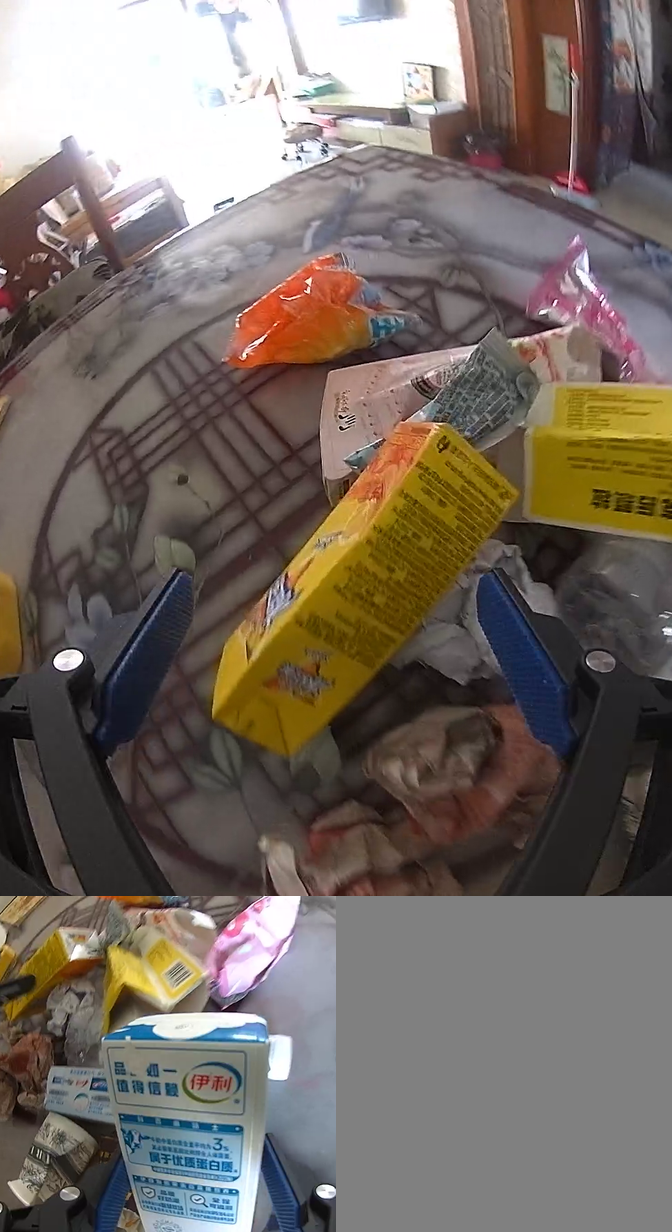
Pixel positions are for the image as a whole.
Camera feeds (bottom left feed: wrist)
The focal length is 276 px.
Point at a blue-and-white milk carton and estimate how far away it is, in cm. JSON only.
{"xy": [187, 1138], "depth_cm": 8.5}
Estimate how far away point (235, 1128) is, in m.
0.079
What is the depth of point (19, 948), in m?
0.417
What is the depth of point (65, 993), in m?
0.239
